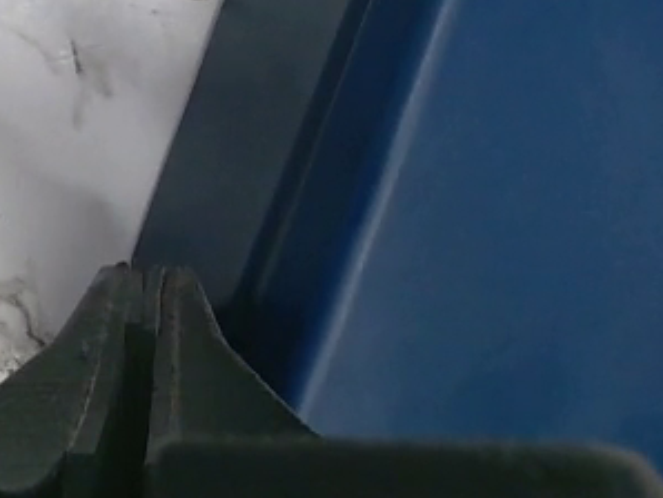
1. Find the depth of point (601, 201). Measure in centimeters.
Somewhere near 15.1 cm.
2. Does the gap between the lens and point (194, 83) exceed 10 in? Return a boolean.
False
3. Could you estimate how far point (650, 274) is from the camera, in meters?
0.161 m.
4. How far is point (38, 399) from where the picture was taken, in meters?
Point (38, 399) sits about 0.086 m away.
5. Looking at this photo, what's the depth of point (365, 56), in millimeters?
Approximately 135 mm.
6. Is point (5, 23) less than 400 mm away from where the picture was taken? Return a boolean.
True
